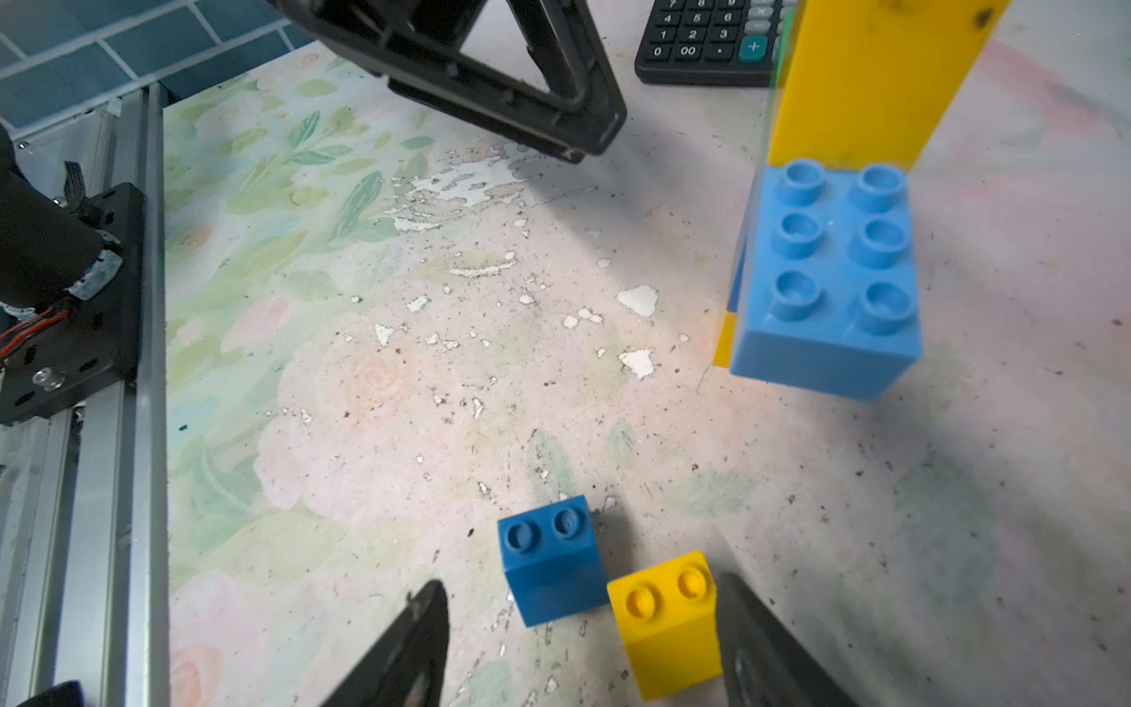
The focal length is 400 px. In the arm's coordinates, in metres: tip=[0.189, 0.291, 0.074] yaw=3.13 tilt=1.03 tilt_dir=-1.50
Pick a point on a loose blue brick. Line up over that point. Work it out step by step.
Loose blue brick: at (552, 561)
Spot straight below the gripper: (593, 607)
Gap right in the image ≈ -0.012 m
Gap up in the image ≈ 0.012 m
Image right, in the arm's axes = (cos(yaw), sin(yaw)) = (cos(3.13), sin(3.13)) = (-1.000, 0.012)
Image up, in the arm's axes = (-sin(yaw), cos(yaw)) = (-0.012, -1.000)
Move = gap right * image right + gap up * image up = -0.012 * (-1.000, 0.012) + 0.012 * (-0.012, -1.000) = (0.012, -0.012) m
Goal = tip + move = (0.189, 0.291) + (0.012, -0.012) = (0.201, 0.279) m
Distance to move = sqrt(0.012^2 + (-0.012)^2) = 0.017 m
Already lined up (within 0.02 m)? 0.017 < 0.02, so yes
